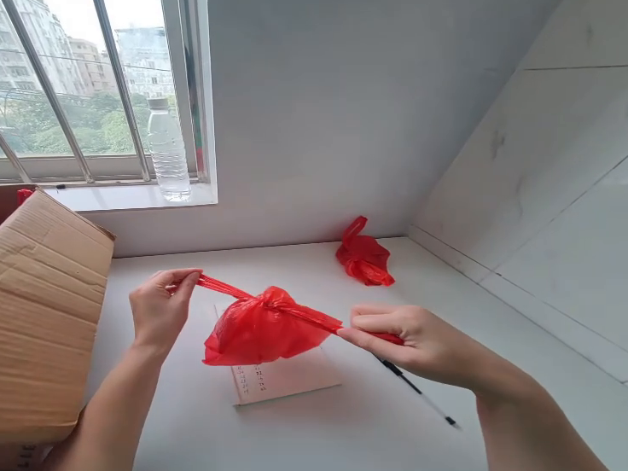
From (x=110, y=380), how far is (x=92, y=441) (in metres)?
0.062

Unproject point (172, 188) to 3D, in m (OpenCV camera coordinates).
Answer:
(-0.288, -0.131, 0.517)

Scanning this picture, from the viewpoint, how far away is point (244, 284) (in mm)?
1126

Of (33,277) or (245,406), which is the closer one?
(33,277)

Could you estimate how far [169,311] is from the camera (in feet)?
0.853

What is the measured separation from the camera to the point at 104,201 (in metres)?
0.572

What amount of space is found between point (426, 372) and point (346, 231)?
20.56 inches

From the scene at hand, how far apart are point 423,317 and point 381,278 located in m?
0.286

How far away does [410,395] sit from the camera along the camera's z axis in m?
0.389

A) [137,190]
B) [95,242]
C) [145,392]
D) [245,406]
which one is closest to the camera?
[145,392]

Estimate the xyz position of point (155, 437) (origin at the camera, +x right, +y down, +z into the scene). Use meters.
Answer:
(-0.185, 0.324, 0.258)

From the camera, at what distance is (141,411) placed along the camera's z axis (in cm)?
21.5

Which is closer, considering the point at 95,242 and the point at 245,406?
the point at 245,406

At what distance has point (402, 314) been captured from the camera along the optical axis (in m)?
0.264

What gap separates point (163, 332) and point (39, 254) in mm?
200

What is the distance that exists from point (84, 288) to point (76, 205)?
44.0cm

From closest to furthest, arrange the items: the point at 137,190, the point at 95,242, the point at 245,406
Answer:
1. the point at 245,406
2. the point at 95,242
3. the point at 137,190

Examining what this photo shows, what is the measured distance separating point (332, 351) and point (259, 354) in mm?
146

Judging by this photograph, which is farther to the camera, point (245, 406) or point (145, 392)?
point (245, 406)

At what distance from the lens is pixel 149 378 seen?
225mm

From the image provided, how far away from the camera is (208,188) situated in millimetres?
604

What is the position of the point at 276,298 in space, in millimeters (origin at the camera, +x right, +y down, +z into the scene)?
(-42, 96, 302)

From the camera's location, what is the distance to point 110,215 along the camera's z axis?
0.601m
